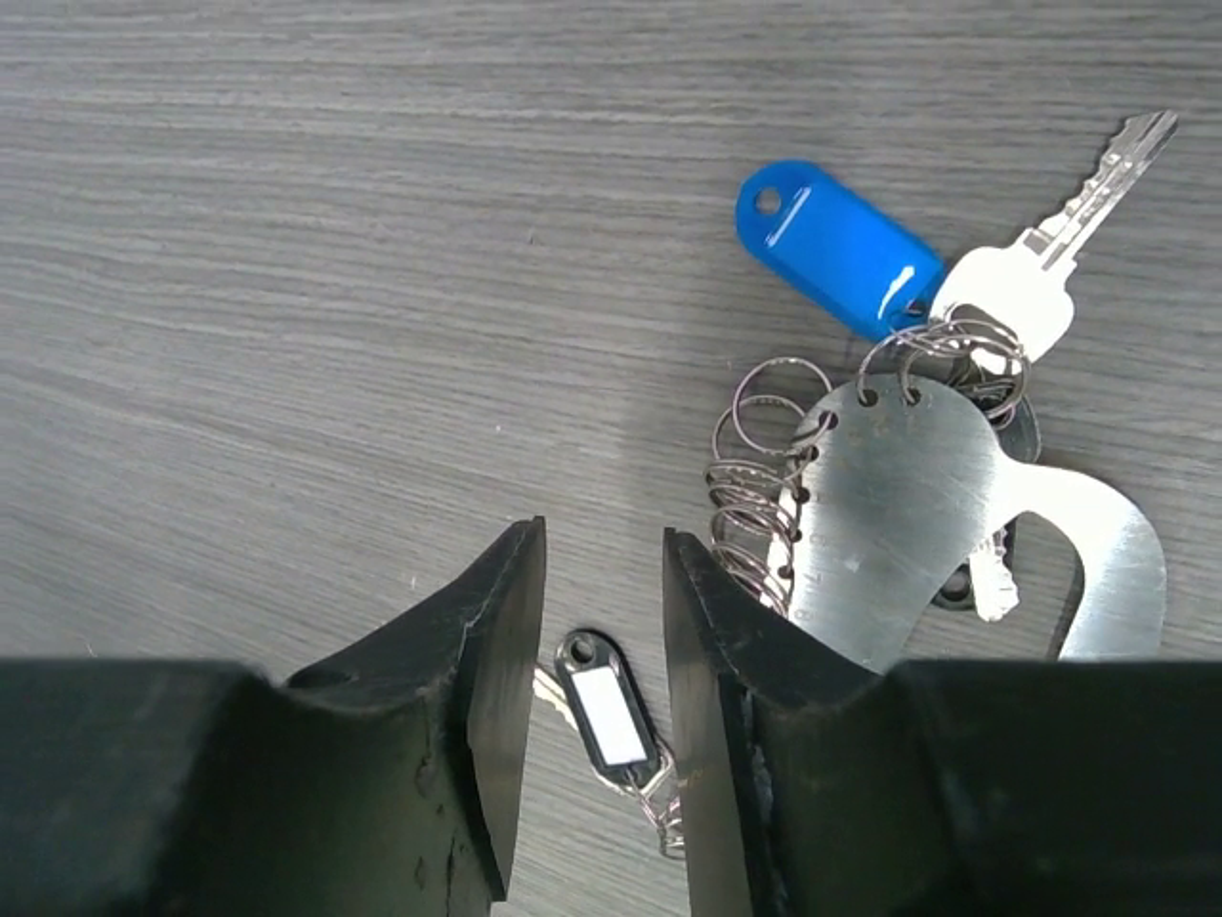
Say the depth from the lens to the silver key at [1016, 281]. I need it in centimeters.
about 15 centimeters
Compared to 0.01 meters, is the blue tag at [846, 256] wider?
yep
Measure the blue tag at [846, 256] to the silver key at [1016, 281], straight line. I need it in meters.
about 0.03 meters
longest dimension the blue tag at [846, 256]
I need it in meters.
about 0.05 meters
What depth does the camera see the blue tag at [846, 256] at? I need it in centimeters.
about 16 centimeters
